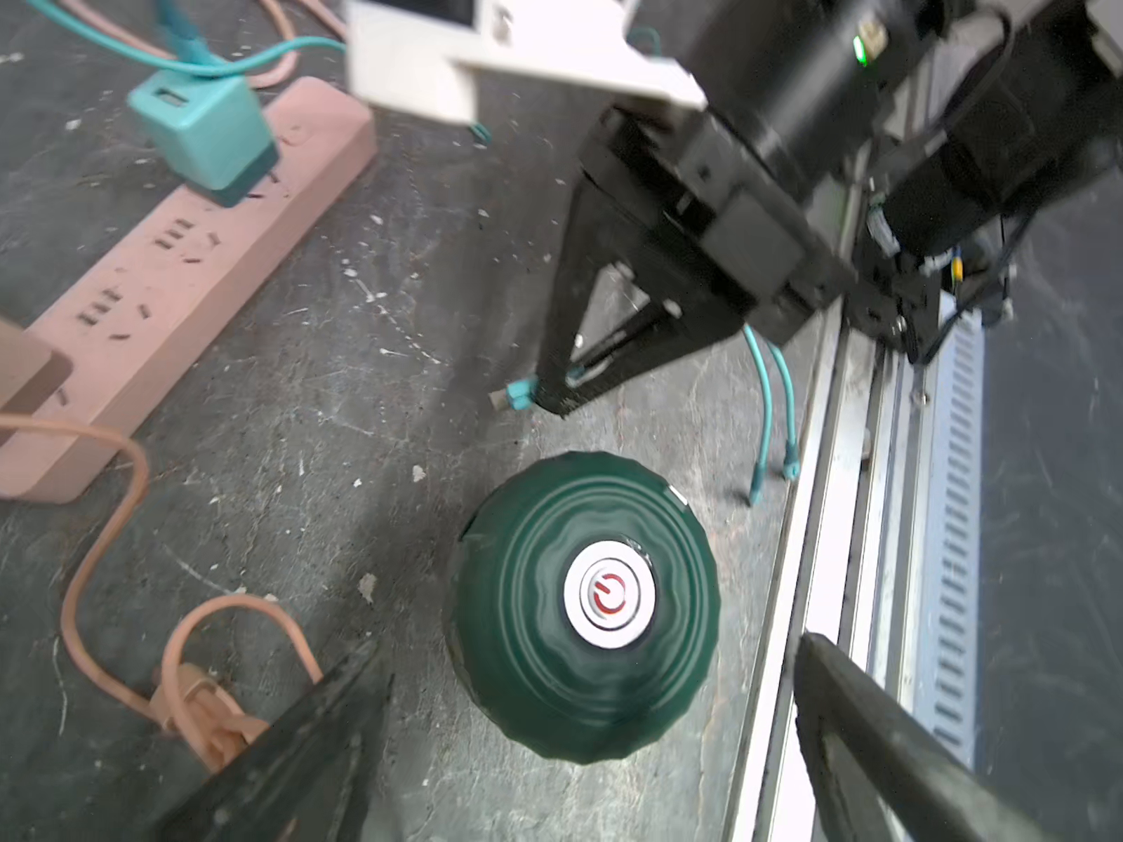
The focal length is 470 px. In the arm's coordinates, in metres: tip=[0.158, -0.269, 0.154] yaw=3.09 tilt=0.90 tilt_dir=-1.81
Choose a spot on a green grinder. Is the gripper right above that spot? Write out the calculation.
Green grinder: pixel (583, 605)
Where the gripper would land: (568, 659)
Gap right in the image: about 0.004 m
Gap up in the image: about 0.012 m
Image right, in the arm's axes = (cos(yaw), sin(yaw)) = (cos(3.09), sin(3.09)) = (-0.999, 0.052)
Image up, in the arm's axes = (-sin(yaw), cos(yaw)) = (-0.052, -0.999)
Move = gap right * image right + gap up * image up = 0.004 * (-0.999, 0.052) + 0.012 * (-0.052, -0.999) = (-0.005, -0.012) m
Goal = tip + move = (0.158, -0.269) + (-0.005, -0.012) = (0.153, -0.281) m
Length of the move = sqrt((-0.005)^2 + (-0.012)^2) = 0.013 m
Lined up (within 0.02 m)? 0.013 < 0.02, so yes
